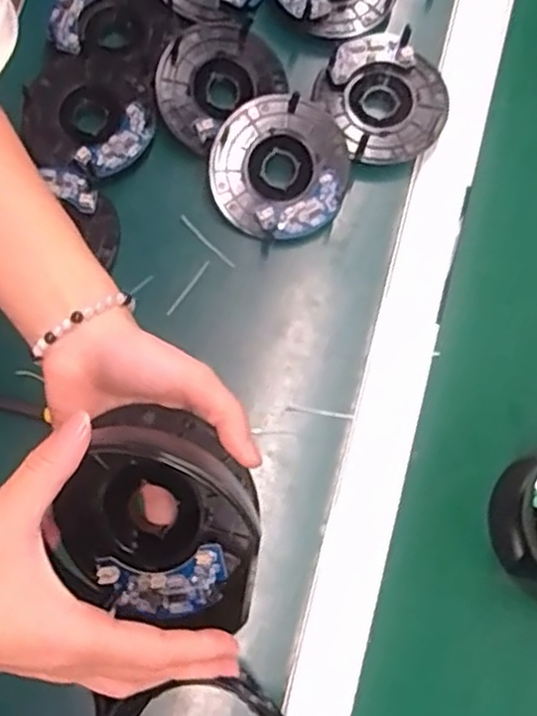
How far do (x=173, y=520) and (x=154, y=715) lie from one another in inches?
7.59

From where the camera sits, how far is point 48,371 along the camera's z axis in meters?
0.339

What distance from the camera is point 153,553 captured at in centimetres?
34.8

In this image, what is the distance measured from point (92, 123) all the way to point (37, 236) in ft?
0.902

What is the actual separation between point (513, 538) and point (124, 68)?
45.7cm

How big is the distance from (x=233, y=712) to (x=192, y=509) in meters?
0.206

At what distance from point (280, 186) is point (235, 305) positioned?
97 millimetres

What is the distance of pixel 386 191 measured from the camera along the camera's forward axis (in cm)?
59.2

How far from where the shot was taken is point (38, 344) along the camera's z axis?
338 mm

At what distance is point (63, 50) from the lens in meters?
0.577

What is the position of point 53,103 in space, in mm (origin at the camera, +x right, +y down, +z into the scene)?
(-175, -200, 577)

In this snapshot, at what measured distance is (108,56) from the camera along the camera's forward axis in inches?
23.25

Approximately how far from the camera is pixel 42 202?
34.5cm

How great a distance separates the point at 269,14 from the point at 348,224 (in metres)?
0.188

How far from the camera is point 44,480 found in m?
0.267

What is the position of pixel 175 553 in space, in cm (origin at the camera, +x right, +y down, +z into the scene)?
(-4.7, 9.6, 34.6)

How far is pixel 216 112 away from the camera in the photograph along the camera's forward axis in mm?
583

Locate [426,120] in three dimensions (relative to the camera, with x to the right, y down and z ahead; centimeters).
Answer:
(11.6, -17.9, 59.1)
